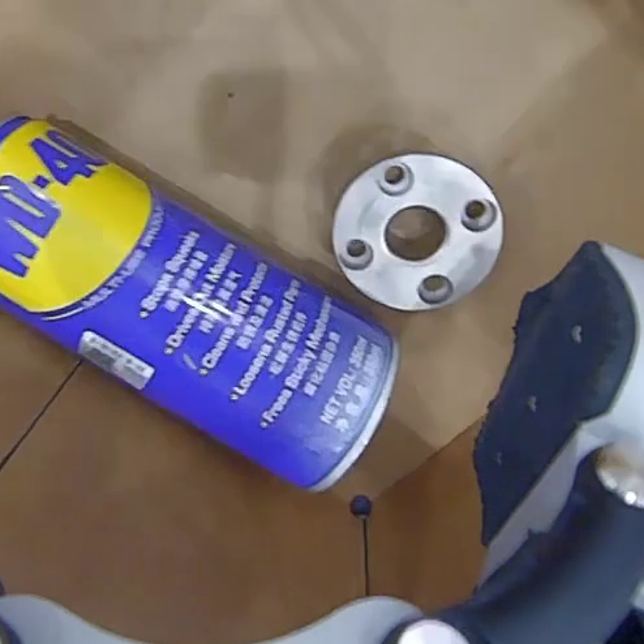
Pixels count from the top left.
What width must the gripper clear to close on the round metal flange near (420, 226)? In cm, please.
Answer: Approximately 5.7 cm.
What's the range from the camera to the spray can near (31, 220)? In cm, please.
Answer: Approximately 19.4 cm.
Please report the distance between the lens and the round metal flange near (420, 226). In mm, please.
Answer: Approximately 218 mm.
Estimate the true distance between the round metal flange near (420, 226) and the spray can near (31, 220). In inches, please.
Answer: Approximately 5.2 in.
